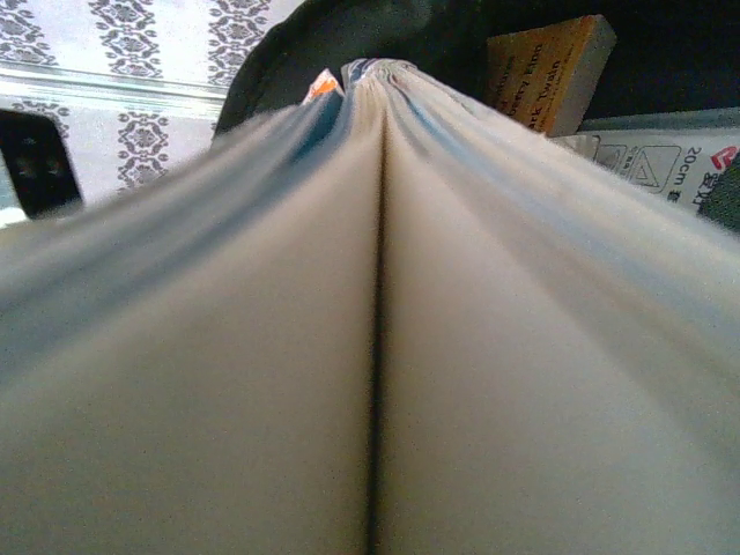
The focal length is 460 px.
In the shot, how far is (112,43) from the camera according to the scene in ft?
1.976

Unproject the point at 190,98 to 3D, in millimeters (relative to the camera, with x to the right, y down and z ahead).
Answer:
(-287, -293, 720)

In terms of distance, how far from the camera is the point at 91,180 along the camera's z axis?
671 mm

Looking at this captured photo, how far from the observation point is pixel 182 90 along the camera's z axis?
71.0cm

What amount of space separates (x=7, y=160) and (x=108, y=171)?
582 mm

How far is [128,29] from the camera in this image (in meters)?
0.580

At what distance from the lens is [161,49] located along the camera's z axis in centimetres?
62.2

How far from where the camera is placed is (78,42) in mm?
596

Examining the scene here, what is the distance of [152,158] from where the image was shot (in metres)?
0.704

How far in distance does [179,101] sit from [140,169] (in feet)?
0.416

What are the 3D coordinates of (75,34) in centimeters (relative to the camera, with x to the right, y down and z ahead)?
(-38.0, -32.1, 58.1)

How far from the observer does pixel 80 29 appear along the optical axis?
1.885ft

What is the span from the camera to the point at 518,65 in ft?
1.275

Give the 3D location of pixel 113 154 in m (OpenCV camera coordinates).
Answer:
(-0.390, -0.195, 0.685)
